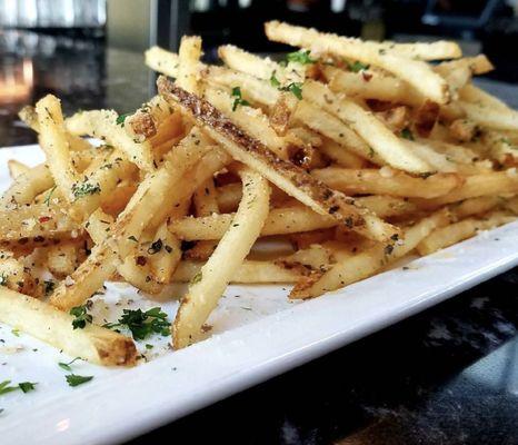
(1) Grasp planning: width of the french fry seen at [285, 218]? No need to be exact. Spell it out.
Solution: one centimetre
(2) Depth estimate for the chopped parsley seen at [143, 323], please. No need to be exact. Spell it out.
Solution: thirty-one centimetres
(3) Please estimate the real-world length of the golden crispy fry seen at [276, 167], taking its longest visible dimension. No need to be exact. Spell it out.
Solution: nine centimetres
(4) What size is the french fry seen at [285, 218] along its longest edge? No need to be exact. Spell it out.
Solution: eight centimetres
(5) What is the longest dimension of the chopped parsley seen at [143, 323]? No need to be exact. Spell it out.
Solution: two centimetres
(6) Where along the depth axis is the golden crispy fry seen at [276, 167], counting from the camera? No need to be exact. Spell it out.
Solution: thirty-three centimetres
